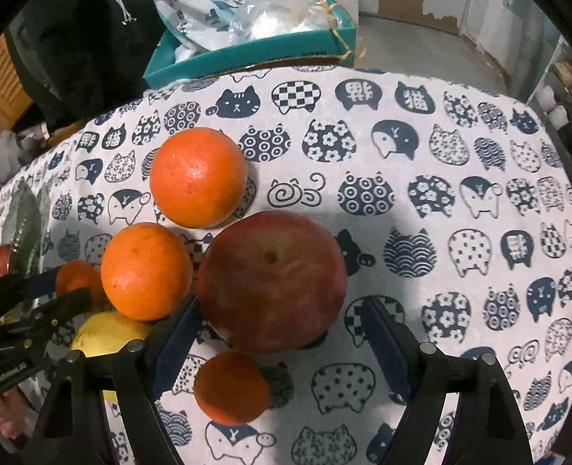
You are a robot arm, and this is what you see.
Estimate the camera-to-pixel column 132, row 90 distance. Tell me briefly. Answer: Estimated at 481 mm.
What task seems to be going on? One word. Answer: Grasping
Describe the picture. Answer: Round red, orange and yellow fruits sit on a white cloth printed with dark cats, with black gripper fingers in front and a teal container behind.
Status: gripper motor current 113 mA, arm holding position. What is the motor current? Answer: 113 mA
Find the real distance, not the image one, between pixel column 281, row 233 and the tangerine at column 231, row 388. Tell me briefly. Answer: ~82 mm
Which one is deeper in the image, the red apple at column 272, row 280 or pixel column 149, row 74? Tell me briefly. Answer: Pixel column 149, row 74 is the farther one.
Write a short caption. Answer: Black gripper fingers reach around a round red fruit on a cat-print cloth.
